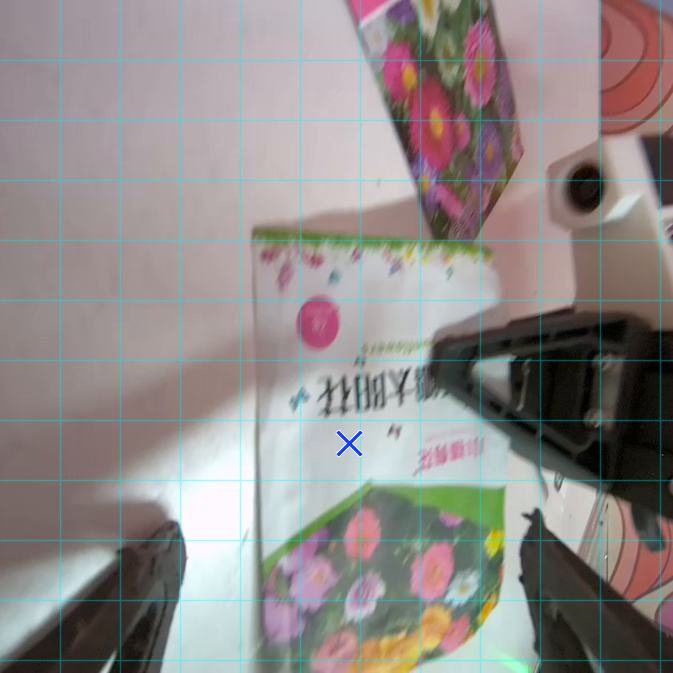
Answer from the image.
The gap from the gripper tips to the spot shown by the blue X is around 38 mm.
